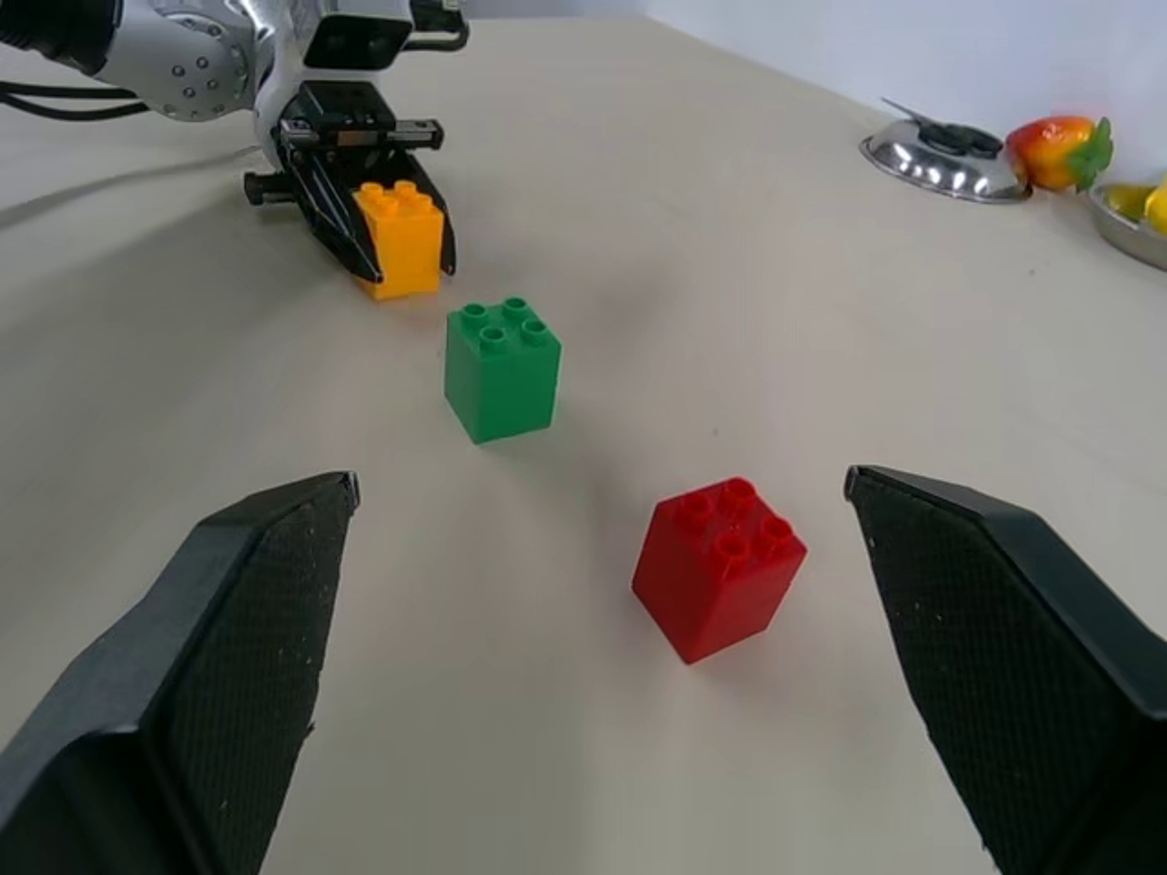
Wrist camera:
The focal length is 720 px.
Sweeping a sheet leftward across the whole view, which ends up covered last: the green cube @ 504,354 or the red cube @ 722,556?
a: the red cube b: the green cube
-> b
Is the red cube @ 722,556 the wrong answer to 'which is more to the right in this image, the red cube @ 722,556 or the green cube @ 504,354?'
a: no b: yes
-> a
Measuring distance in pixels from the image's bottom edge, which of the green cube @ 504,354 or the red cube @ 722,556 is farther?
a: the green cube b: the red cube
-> a
